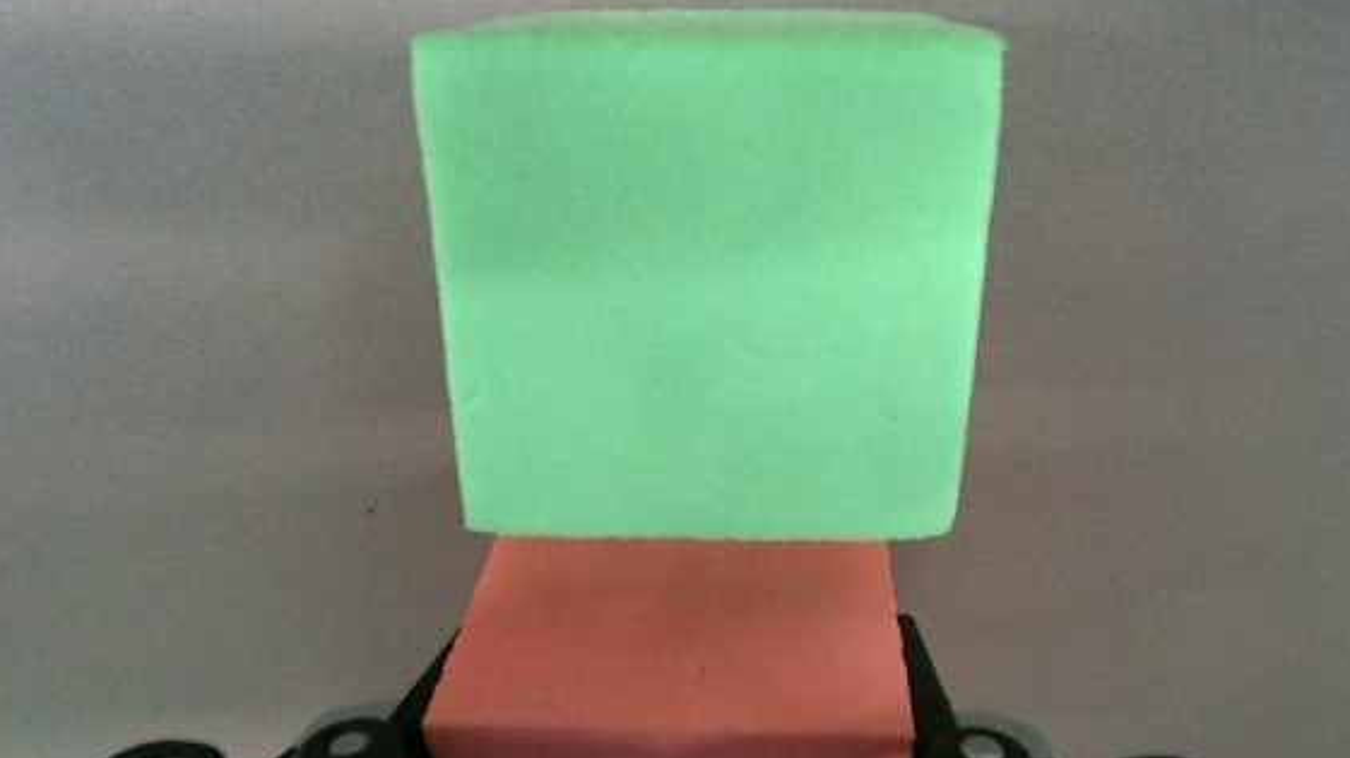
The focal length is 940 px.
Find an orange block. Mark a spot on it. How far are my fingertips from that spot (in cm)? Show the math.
Where the fingertips would meet: pixel (692, 683), depth ~ 16.4 cm
Orange block: pixel (665, 715), depth ~ 11.1 cm
Forward = object depth - fingertip depth = 11.1 - 16.4 = -5.3 cm
Right of the fingertips ~ 0.0 cm
Down from the fingertips ~ -1.6 cm
Total distance = sqrt(forward**2 + right**2 + down**2) = sqrt((-5.3)**2 + 0.0**2 + (-1.6)**2) = 5.5 cm
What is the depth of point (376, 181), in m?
0.157
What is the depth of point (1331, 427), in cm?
17.5
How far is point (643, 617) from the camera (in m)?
0.125
